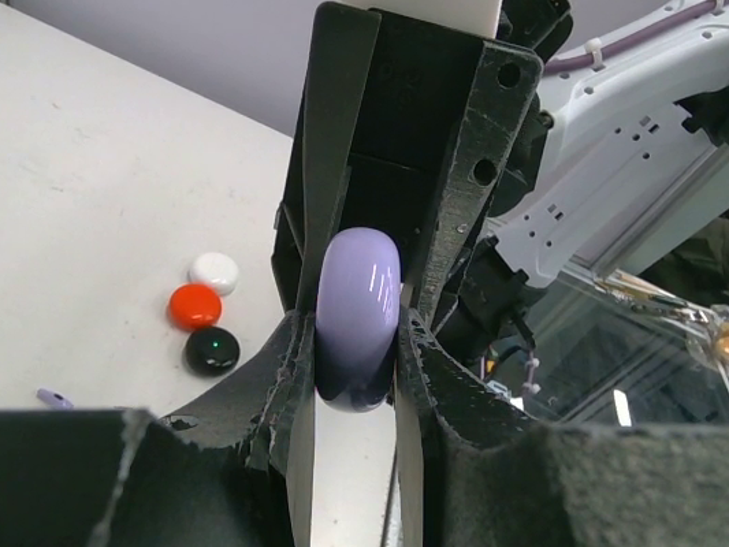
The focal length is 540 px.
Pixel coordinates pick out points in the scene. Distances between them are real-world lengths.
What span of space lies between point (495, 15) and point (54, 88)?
2.186ft

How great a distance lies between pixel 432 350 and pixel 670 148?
1.392 feet

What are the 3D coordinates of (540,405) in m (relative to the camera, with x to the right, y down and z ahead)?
(0.207, 0.155, 0.635)

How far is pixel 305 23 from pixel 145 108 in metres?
0.247

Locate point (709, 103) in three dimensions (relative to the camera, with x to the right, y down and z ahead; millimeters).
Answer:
(267, -132, 410)

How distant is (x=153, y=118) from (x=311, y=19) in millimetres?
252

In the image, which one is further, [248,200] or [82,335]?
[248,200]

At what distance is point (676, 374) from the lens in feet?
2.591

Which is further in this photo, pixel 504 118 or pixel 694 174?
pixel 694 174

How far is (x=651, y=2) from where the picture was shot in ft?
2.111

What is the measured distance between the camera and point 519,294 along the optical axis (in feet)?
1.706

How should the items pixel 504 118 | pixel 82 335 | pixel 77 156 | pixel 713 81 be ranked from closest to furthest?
1. pixel 504 118
2. pixel 713 81
3. pixel 82 335
4. pixel 77 156

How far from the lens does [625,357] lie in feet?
2.514

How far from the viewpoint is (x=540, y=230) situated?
1.651 feet

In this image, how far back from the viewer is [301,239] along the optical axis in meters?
0.187

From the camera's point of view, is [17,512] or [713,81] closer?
[17,512]

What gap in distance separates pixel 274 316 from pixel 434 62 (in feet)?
1.343

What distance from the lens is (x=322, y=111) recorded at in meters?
0.171

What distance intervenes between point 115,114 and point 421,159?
0.605 m

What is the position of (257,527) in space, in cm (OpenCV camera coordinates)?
(-1.2, 2.9, 6.2)

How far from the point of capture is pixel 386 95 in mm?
186

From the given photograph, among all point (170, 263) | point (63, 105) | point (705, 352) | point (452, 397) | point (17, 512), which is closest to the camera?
point (17, 512)

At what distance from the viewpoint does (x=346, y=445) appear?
48.9 cm
